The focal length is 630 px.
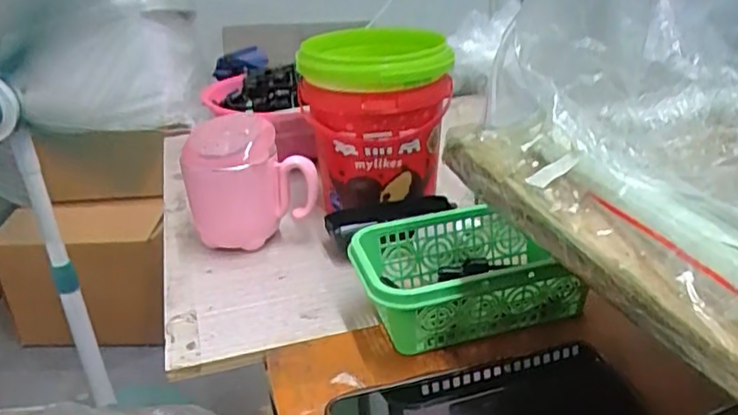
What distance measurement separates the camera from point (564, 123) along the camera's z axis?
27.6cm

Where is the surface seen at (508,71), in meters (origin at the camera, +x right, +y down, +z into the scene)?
(0.119, -0.116, 0.535)

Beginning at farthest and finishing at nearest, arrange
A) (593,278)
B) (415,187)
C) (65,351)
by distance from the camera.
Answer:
(65,351)
(415,187)
(593,278)

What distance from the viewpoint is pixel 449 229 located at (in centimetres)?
45.5

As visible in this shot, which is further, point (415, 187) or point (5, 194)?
point (5, 194)

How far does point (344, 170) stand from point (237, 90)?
23.4 centimetres

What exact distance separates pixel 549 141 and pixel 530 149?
1.0 centimetres

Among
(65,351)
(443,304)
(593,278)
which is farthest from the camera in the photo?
(65,351)

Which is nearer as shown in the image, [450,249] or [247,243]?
[450,249]

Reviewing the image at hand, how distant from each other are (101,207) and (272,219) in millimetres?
1181

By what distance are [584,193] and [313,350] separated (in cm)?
21.4

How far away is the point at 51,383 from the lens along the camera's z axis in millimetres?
1522

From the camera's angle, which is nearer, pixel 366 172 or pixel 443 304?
pixel 443 304

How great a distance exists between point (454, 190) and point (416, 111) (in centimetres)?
10.6

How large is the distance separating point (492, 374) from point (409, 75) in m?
0.239

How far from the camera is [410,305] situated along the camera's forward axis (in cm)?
36.8

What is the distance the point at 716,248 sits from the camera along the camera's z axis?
0.212 metres

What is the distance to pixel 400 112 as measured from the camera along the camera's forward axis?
0.505 metres

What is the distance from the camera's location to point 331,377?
1.257ft

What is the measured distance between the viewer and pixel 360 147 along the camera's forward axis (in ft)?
1.732

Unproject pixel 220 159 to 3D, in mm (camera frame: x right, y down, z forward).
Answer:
(-116, -37, 494)

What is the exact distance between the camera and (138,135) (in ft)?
4.492

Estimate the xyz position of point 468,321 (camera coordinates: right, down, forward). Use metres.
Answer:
(0.063, 0.072, 0.397)
